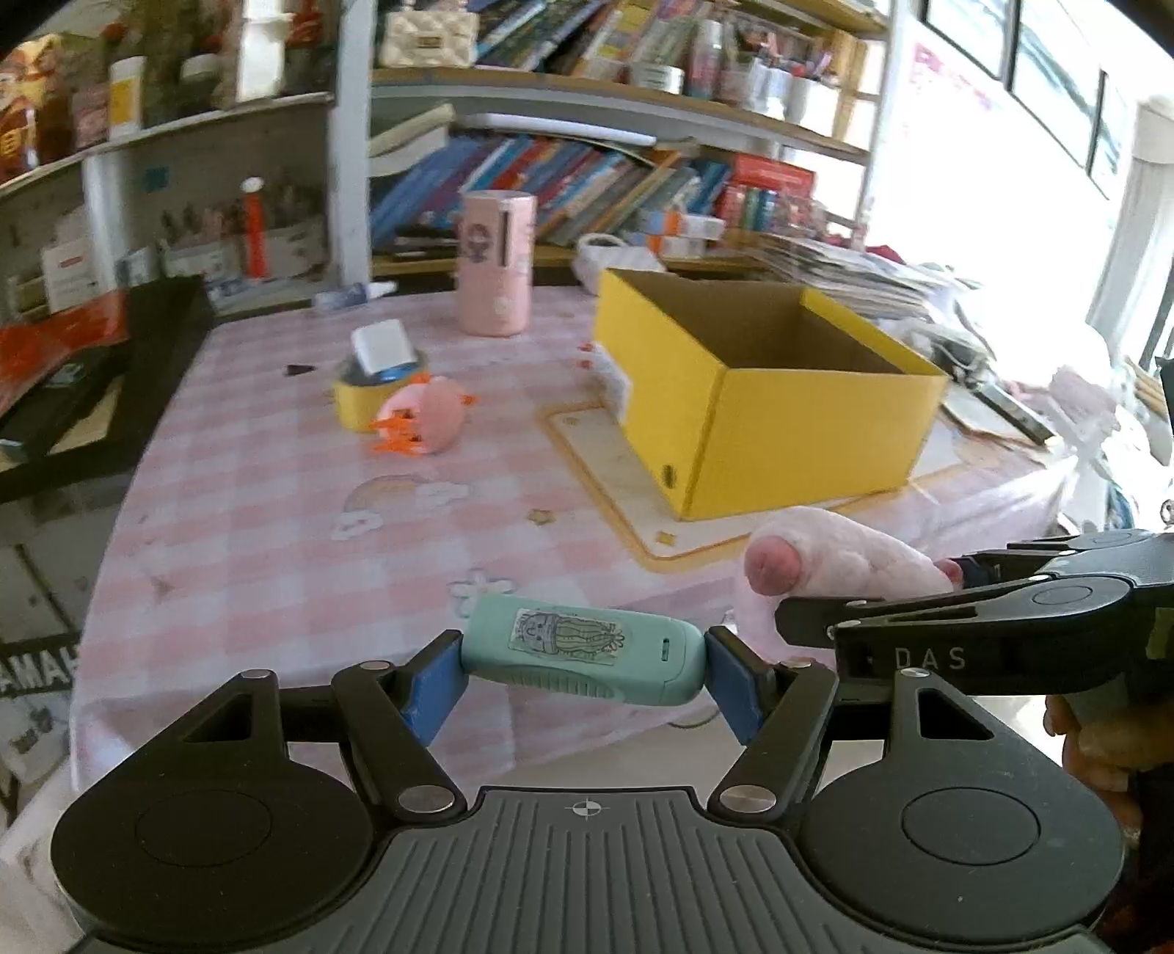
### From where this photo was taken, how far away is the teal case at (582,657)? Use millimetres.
131 mm

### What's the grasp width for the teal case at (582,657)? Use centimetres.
2.3 cm

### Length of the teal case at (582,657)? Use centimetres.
6.2 cm

